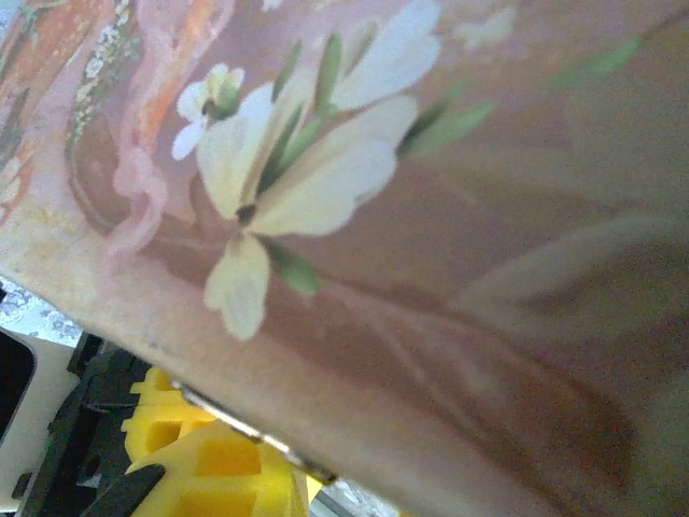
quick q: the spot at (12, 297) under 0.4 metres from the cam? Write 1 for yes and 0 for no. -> 0
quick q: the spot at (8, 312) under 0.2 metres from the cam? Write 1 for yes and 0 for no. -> 0
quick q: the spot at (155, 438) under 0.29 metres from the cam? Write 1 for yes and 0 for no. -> 1
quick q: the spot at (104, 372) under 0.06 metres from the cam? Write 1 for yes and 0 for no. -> 0
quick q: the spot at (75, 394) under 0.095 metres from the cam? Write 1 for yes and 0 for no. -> 0
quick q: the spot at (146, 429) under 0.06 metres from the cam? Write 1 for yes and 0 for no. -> 0
